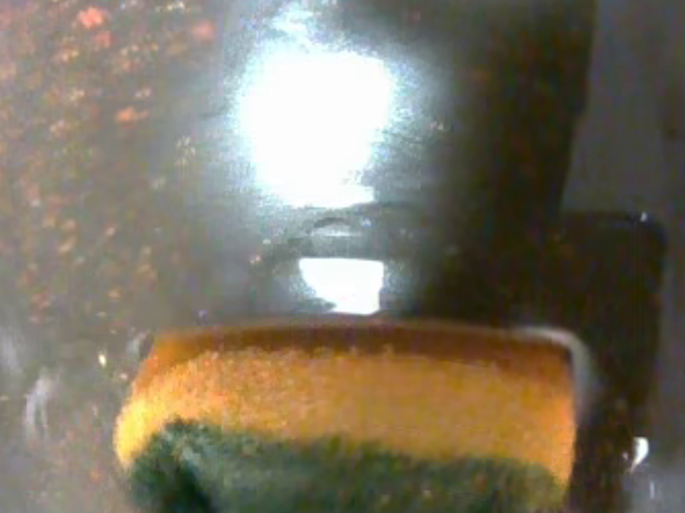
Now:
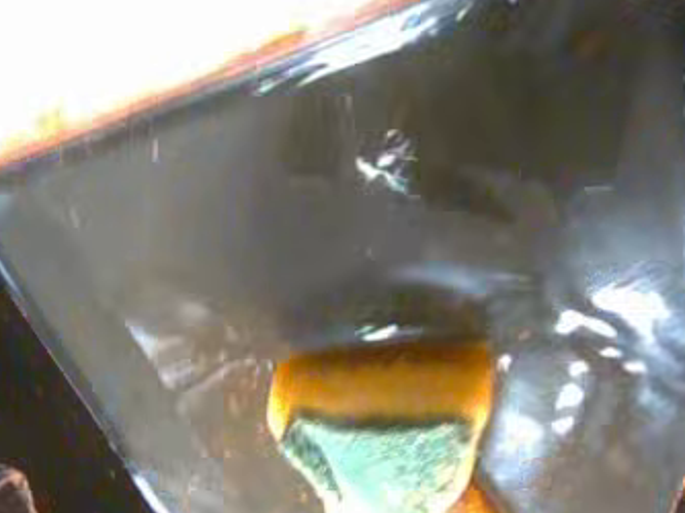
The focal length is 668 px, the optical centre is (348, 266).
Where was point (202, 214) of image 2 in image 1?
out of view
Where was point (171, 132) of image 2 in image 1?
out of view
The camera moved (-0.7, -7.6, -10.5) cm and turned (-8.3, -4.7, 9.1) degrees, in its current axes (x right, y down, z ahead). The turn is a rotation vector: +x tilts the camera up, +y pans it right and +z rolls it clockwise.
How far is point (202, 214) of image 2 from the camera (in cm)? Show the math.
In image 1: out of view, so can't triangulate
Depth ≈ 15.8 cm
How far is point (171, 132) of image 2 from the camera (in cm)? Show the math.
In image 1: out of view, so can't triangulate
Depth ≈ 15.0 cm
